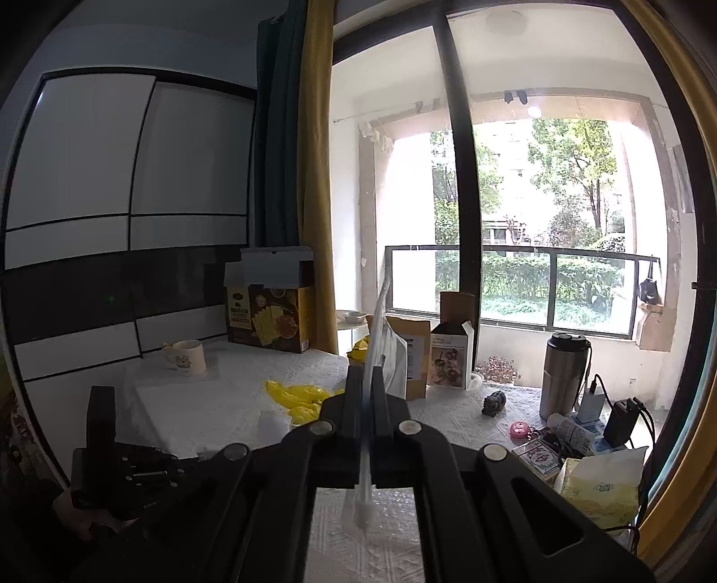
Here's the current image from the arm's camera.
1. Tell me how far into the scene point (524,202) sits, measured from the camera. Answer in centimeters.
It's 88.5 centimeters away.
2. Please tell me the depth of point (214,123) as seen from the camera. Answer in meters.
Point (214,123) sits about 0.876 meters away.
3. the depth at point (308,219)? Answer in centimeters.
Point (308,219) sits about 90.6 centimeters away.
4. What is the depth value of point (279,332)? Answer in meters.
I'd estimate 0.892 meters.
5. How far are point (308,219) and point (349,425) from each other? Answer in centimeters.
Approximately 90.1 centimeters.
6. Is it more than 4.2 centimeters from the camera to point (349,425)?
Yes
